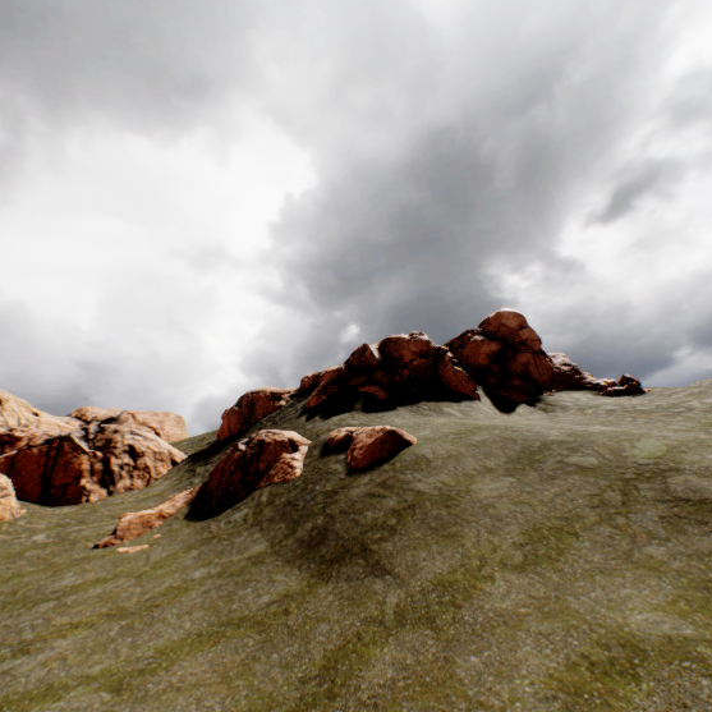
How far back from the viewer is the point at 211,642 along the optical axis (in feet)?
31.1

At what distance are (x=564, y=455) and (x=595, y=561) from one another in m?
5.69

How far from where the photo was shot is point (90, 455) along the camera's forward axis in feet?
93.7

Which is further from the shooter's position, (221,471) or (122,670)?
(221,471)

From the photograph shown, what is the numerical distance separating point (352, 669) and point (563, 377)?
31256 mm

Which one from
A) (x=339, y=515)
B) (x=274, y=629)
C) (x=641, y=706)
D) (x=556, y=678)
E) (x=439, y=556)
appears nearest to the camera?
(x=641, y=706)

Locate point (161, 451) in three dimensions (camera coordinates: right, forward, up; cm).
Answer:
(-1498, 3174, -757)

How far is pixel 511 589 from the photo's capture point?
8836 millimetres

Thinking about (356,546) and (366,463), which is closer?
(356,546)

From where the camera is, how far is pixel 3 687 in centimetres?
887

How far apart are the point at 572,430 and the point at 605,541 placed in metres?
7.96

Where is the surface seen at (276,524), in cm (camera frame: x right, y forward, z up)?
(-293, 1497, -633)

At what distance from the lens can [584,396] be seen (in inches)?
1172

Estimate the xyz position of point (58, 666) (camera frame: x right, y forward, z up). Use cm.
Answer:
(-693, 939, -728)

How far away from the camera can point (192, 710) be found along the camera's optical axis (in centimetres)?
743

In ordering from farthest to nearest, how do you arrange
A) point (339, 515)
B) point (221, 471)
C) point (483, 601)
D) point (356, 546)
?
point (221, 471), point (339, 515), point (356, 546), point (483, 601)

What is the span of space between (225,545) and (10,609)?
257 inches

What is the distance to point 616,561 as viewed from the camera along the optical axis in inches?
370

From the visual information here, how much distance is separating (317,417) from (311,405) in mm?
2852

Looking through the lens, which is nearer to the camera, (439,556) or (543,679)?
(543,679)

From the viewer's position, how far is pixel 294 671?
7971 mm

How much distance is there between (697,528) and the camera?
9963 millimetres

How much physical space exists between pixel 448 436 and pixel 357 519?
6.51 m
